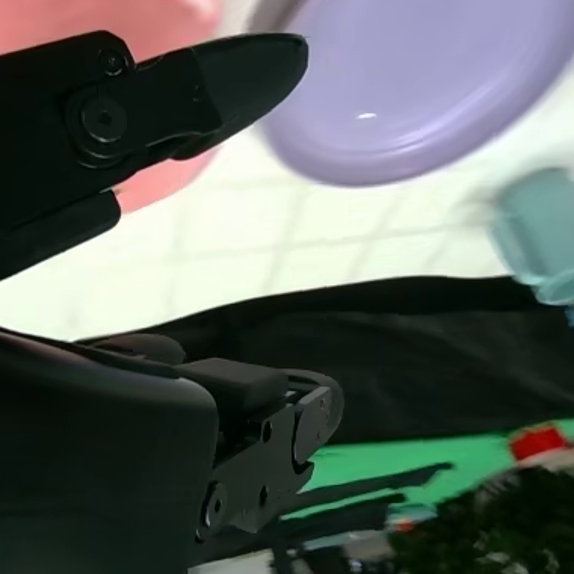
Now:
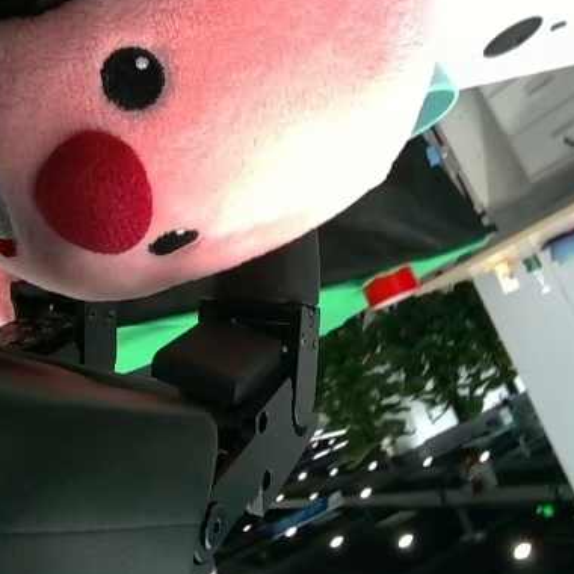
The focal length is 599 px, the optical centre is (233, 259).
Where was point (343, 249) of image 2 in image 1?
[493, 400]
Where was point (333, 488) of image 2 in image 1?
out of view
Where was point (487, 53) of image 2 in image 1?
out of view
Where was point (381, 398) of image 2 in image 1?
out of view
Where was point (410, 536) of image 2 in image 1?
out of view
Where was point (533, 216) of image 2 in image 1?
out of view
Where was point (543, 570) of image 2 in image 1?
out of view
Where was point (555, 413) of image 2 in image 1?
out of view
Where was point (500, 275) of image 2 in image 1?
out of view
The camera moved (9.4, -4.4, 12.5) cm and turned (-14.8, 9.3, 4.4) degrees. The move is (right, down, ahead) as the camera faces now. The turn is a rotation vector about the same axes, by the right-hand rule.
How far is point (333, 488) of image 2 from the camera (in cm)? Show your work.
Same point in image 1: out of view, so can't triangulate
Estimated depth ~ 418.7 cm
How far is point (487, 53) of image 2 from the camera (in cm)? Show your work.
Same point in image 1: out of view, so can't triangulate
Estimated depth ~ 56.6 cm
